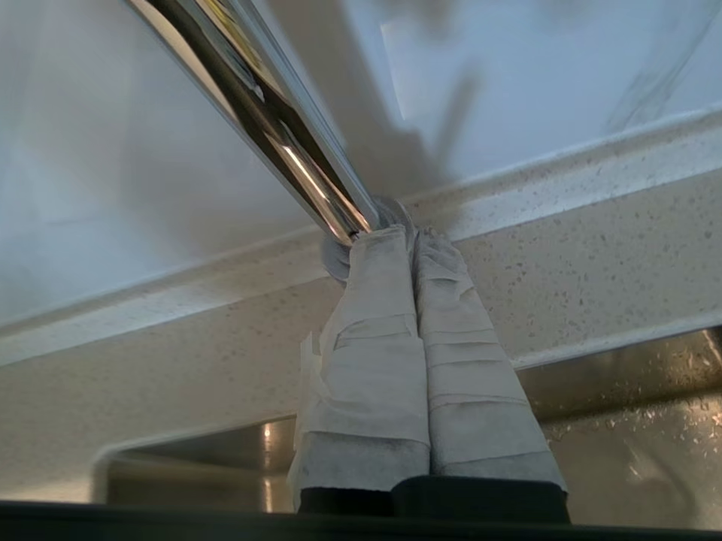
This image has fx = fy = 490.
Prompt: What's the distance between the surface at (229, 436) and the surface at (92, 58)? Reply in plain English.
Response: Straight line: 10.5 inches.

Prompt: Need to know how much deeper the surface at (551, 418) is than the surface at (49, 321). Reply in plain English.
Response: I'd say 4.1 inches.

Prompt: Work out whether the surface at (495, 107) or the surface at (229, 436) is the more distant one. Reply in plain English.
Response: That's the surface at (229, 436).

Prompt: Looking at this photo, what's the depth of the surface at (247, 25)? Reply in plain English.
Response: Maybe 4.9 inches.

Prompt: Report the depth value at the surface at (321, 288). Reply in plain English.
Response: 13.8 inches or so.

